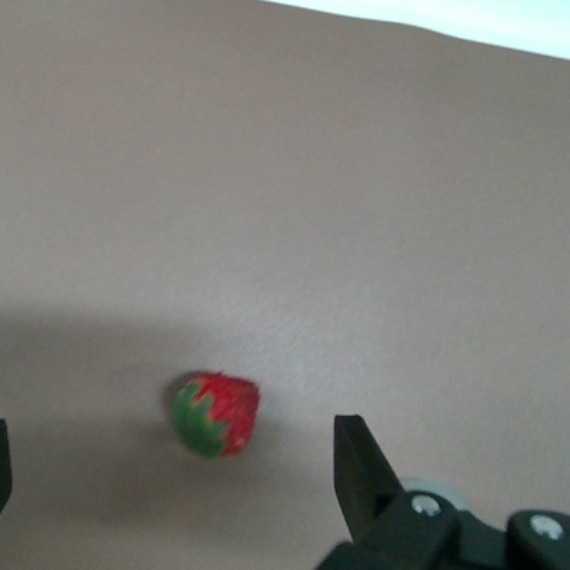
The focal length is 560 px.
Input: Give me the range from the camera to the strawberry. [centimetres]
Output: 20.2
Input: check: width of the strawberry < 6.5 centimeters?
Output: Yes.
